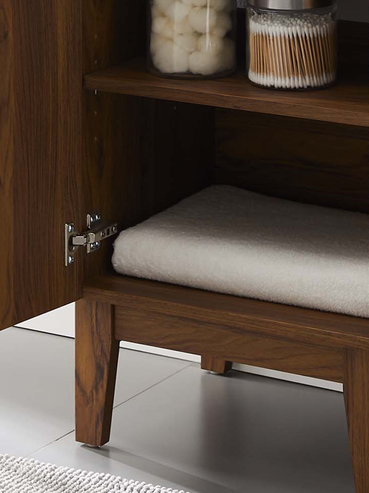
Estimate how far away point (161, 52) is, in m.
3.691
